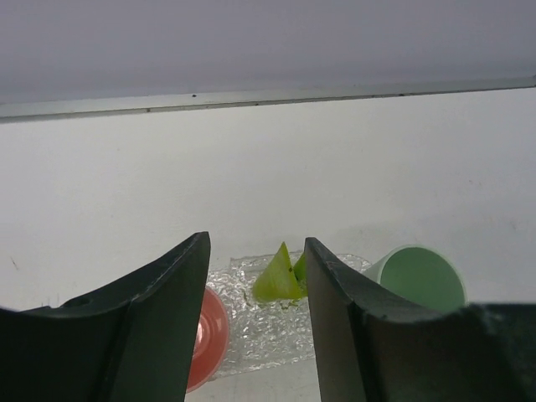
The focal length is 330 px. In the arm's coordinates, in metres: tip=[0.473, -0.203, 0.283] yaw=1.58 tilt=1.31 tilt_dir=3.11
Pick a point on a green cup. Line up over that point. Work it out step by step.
Green cup: at (415, 272)
Spot straight below the gripper: (225, 308)
Gap right in the image: about 0.194 m
Gap up in the image: about 0.032 m
Image right, in the arm's axes = (cos(yaw), sin(yaw)) = (cos(1.58), sin(1.58)) = (-0.009, 1.000)
Image up, in the arm's axes = (-sin(yaw), cos(yaw)) = (-1.000, -0.009)
Move = gap right * image right + gap up * image up = 0.194 * (-0.009, 1.000) + 0.032 * (-1.000, -0.009) = (-0.034, 0.194) m
Target = tip + move = (0.473, -0.203) + (-0.034, 0.194) = (0.439, -0.009) m
Length of the move = sqrt((-0.034)^2 + 0.194^2) = 0.197 m
Lined up before moving (within 0.02 m)? 0.197 >= 0.02, so no
